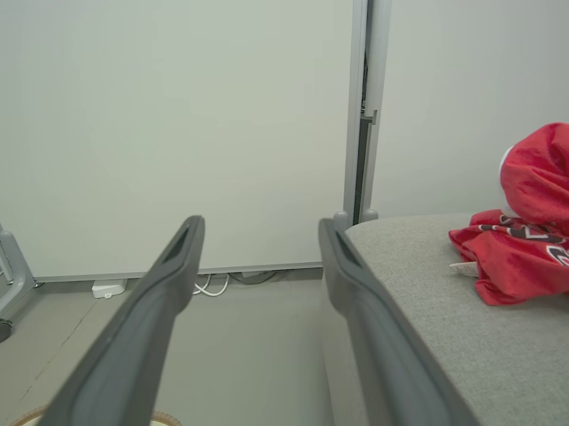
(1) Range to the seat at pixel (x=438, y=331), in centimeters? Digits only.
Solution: 29.1
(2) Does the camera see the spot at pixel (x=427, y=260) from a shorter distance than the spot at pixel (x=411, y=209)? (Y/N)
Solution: Y
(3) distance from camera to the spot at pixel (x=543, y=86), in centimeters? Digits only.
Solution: 69.5
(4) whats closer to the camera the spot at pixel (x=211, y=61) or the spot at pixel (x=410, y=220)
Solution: spot at pixel (x=410, y=220)
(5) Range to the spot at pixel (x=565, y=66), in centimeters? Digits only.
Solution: 67.8
